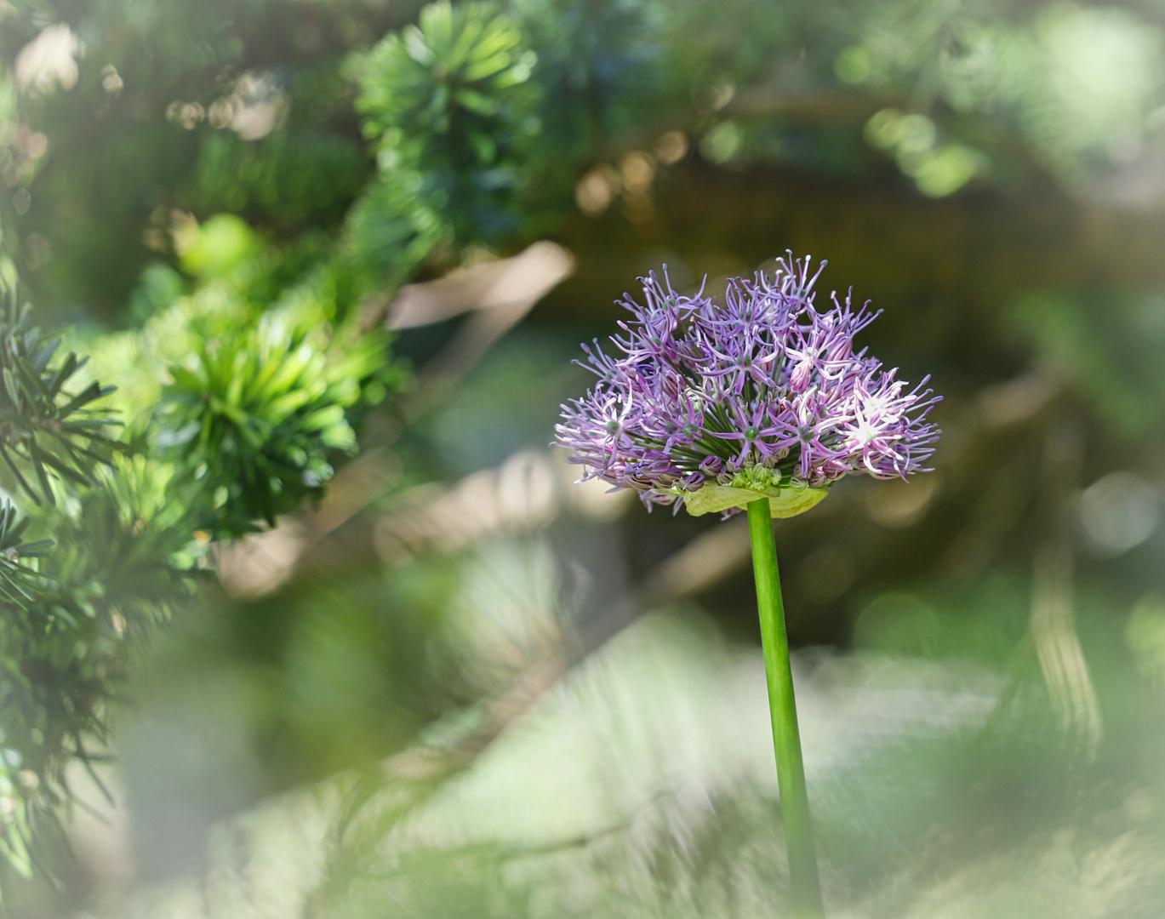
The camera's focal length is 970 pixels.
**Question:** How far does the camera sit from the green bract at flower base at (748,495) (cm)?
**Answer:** 20.7 cm

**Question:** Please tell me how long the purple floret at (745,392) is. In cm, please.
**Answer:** 8.5 cm

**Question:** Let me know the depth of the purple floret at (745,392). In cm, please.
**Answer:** 22.3 cm

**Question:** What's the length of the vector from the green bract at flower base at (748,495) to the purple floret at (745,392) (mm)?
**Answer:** 28 mm

